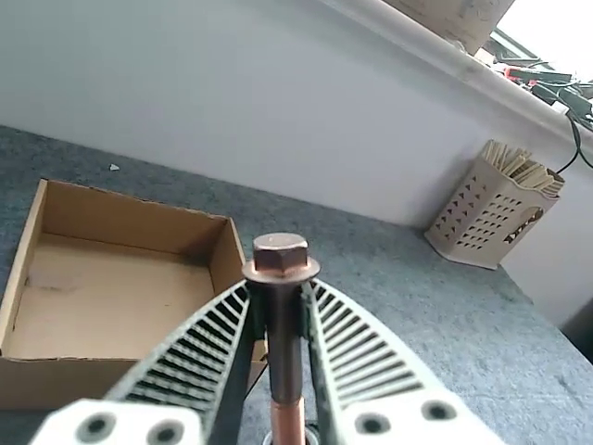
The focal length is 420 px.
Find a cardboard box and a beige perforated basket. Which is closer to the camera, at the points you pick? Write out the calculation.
Cardboard box: at (112, 268), depth ≈ 33.0 cm
Beige perforated basket: at (491, 212), depth ≈ 61.6 cm
Comparison: 33.0 < 61.6
Closer: cardboard box
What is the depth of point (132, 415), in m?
0.074
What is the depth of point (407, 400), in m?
0.077
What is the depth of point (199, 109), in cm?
46.4
